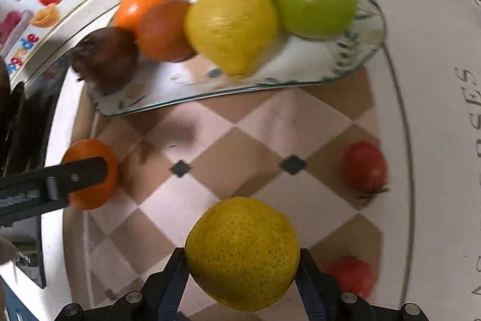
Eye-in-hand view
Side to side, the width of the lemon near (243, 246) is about 5.3 centimeters.
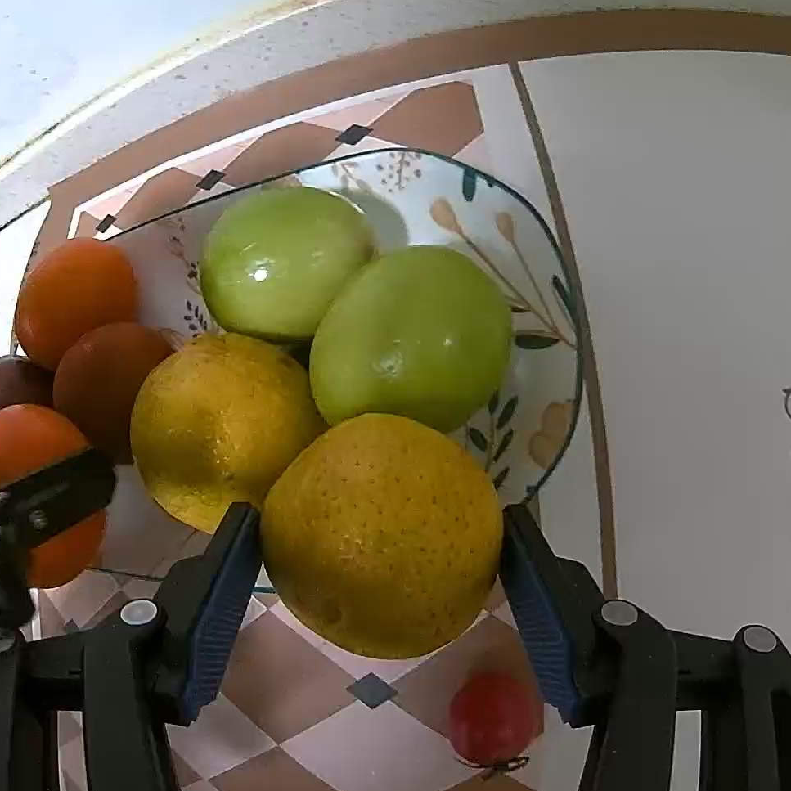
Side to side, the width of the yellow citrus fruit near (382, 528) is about 4.9 centimeters.
